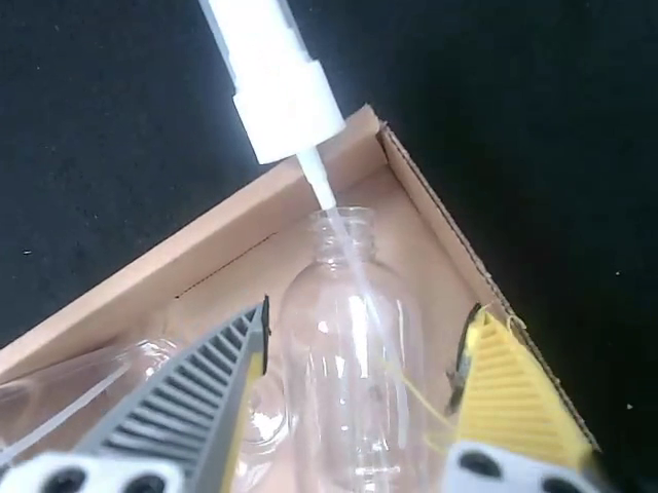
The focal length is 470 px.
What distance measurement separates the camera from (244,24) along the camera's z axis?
0.333 ft

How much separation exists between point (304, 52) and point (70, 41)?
150mm

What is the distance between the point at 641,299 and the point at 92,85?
229mm

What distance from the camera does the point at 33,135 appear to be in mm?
211

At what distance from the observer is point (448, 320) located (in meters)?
0.165

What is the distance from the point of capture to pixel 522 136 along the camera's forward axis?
0.539 feet

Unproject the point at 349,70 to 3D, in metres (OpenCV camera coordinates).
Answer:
(0.012, -0.065, 0.179)

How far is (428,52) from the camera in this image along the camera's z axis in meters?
0.172

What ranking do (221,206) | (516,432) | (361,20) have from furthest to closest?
(361,20) > (221,206) > (516,432)

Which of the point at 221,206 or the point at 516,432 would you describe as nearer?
the point at 516,432

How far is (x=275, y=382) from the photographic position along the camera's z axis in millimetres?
183

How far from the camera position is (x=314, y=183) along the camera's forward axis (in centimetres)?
11.8

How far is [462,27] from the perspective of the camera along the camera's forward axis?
168mm

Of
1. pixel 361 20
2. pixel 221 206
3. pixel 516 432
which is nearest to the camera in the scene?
pixel 516 432

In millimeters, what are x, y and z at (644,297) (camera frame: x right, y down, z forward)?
(110, 19, 157)

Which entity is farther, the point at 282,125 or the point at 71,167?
the point at 71,167

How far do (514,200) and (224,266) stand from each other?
11.2 cm

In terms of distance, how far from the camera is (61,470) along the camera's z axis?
70 millimetres

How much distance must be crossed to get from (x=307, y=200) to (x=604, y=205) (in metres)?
0.101

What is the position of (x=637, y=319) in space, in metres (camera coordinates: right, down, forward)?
(0.108, 0.027, 0.157)

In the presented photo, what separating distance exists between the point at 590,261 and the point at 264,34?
5.17 inches

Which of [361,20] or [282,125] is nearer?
[282,125]

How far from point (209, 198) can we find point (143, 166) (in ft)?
0.109
